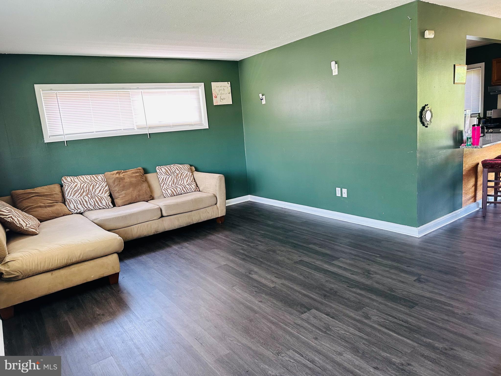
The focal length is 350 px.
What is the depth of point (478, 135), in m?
4.105
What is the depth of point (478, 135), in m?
4.105
